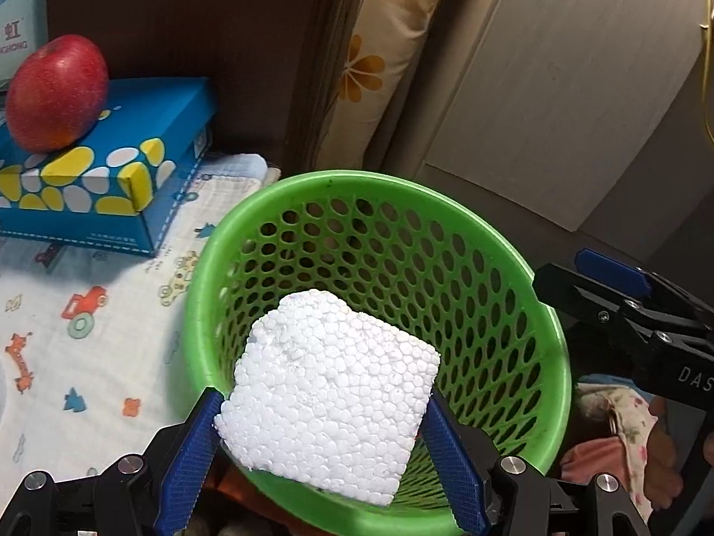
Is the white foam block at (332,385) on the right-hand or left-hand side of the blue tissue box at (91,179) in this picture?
Right.
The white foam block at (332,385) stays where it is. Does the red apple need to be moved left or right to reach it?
Right.
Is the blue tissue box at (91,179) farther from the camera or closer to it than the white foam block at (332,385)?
Farther.
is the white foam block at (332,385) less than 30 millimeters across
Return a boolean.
False
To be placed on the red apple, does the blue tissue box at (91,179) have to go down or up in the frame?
Up.
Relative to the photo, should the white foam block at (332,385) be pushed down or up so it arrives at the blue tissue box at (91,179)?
Up.
